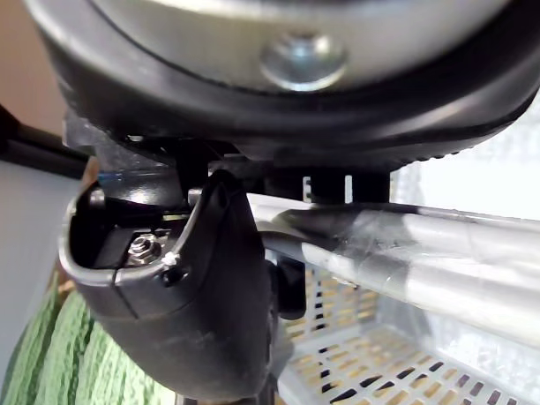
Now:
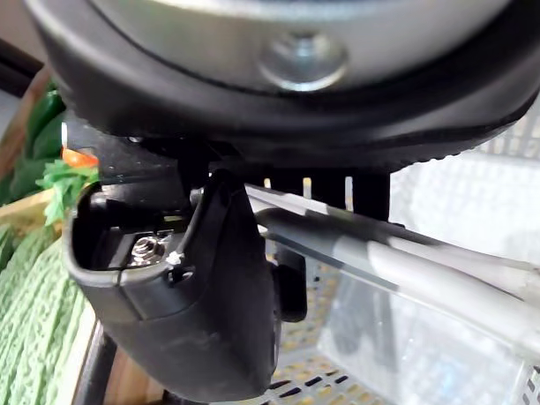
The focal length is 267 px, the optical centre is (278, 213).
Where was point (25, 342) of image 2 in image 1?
[126, 371]
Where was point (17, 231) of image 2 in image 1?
hidden
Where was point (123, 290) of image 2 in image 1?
on the gripper
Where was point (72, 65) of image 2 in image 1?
on the gripper
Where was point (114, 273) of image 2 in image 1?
on the gripper
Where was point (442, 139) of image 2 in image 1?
on the gripper
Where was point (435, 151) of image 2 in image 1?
on the gripper
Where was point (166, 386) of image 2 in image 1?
on the gripper
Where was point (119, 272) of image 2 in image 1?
on the gripper
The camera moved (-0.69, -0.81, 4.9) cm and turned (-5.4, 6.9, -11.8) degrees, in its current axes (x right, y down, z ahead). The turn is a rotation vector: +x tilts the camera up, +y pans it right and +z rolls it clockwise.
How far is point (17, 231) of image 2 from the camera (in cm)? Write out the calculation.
In image 1: hidden, so can't triangulate
Depth ≈ 33.6 cm
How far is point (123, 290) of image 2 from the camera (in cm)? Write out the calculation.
In image 1: it moves with the camera, so can't triangulate
Depth ≈ 4.6 cm
